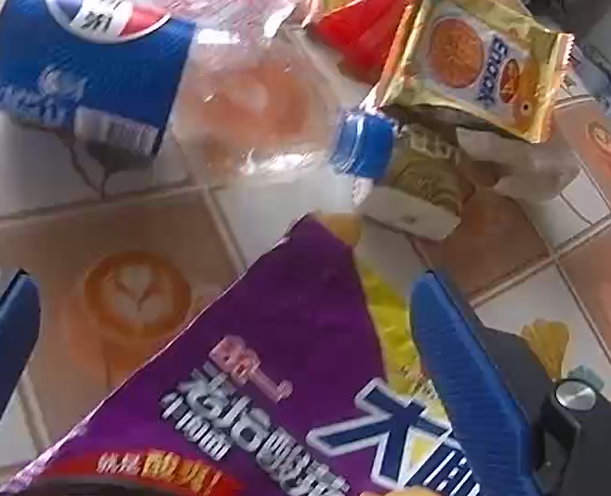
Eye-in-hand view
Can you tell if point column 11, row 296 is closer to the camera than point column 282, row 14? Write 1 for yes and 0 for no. 1
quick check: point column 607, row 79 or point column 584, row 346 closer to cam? point column 584, row 346
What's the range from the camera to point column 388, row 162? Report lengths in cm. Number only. 26.7
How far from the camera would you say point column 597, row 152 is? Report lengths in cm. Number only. 42.3
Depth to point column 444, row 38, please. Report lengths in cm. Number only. 29.5
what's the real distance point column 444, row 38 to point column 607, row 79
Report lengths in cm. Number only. 140.3
